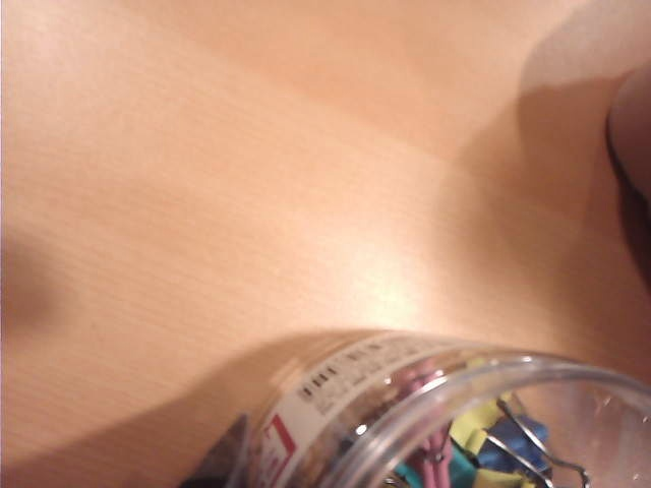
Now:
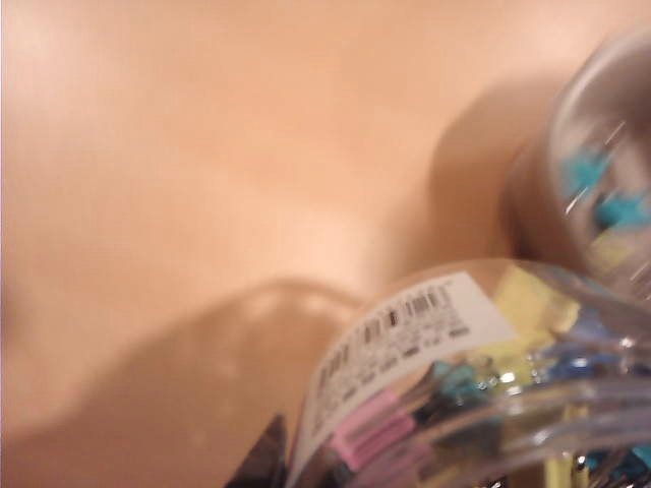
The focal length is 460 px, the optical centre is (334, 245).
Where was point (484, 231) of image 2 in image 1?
[586, 168]
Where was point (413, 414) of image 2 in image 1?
moved
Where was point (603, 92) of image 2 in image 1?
out of view
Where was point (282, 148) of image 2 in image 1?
[336, 58]
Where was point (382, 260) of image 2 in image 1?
[462, 203]
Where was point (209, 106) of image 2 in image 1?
out of view
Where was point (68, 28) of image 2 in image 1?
out of view
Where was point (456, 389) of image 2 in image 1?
moved
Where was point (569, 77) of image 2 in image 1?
out of view
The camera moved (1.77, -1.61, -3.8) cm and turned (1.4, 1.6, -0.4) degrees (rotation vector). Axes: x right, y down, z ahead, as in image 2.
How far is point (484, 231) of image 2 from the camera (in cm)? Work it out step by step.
Same point in image 1: (586, 168)
Lens distortion: small
Without the rotation = (586, 168) rotated by (-1.4, -1.6, 0.4) degrees = (569, 182)
Parallax in x = 569 - 484 = 85 px
Pixels from centre = 569 - 334 = 235 px
Depth = (focal length * move right - pixels from centre * move ahead) / parallax = (460 * 1.77 - 235 * (-3.8)) / 85 = (814.2 - (-893)) / 85 = 1707.2 / 85 = 20.1 cm
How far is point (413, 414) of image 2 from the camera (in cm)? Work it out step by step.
Same point in image 1: it moved, so can't triangulate
Depth by eye ~ 7.2 cm
